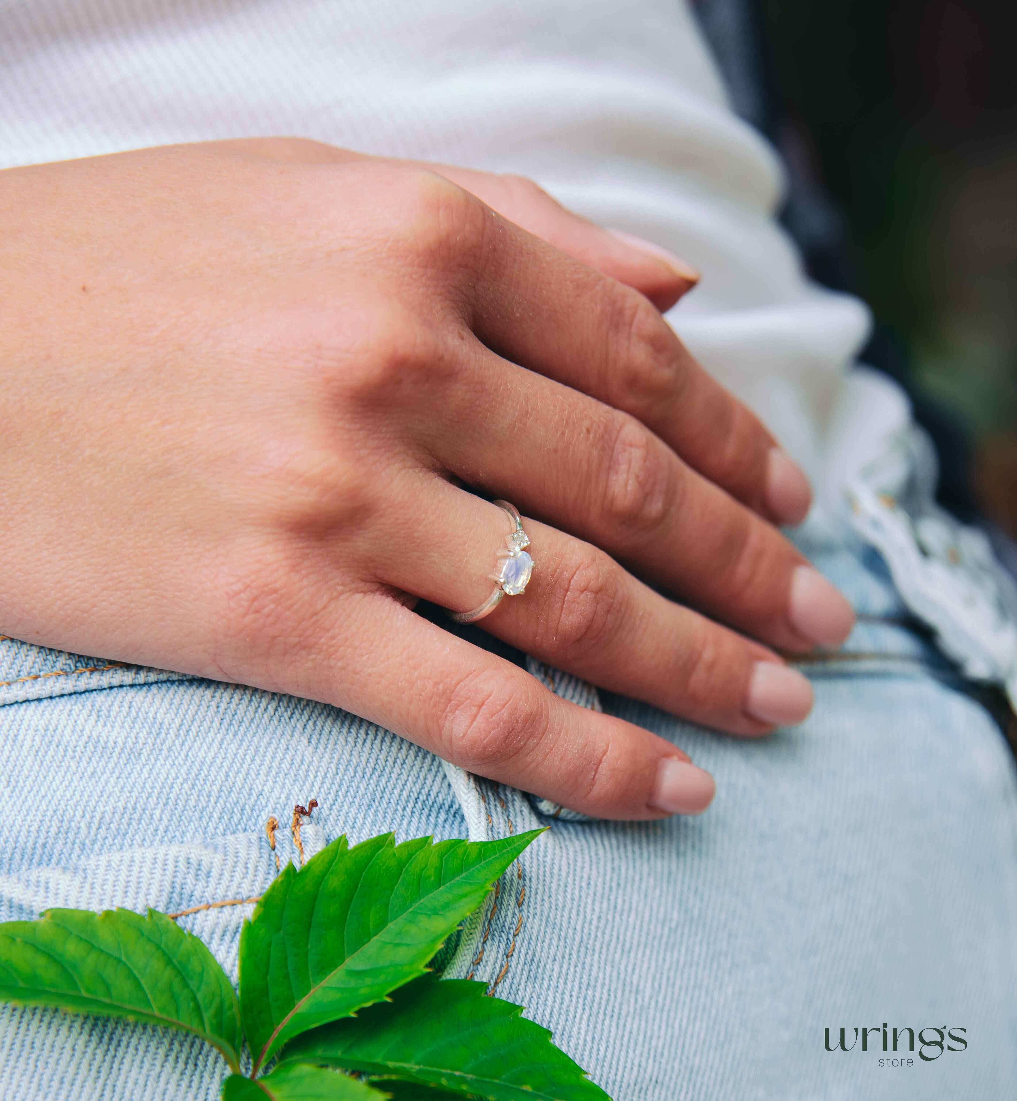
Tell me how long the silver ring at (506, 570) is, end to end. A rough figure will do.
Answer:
I'd guess 0.02 m.
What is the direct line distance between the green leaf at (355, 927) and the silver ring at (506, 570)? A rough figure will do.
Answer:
Just about 0.06 m.
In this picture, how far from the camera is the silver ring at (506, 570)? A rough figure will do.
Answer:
About 0.18 m from the camera.
